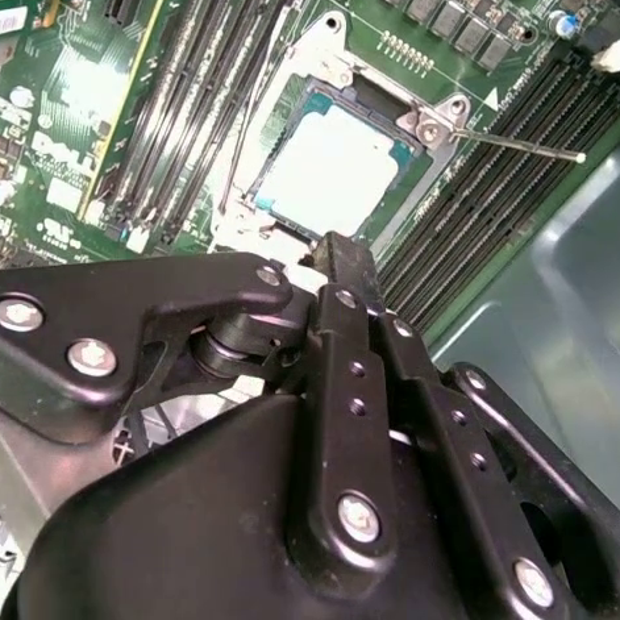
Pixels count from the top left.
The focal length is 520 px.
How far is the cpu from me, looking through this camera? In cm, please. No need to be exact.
I'd estimate 21 centimetres.
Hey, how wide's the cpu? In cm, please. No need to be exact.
Maybe 4 centimetres.
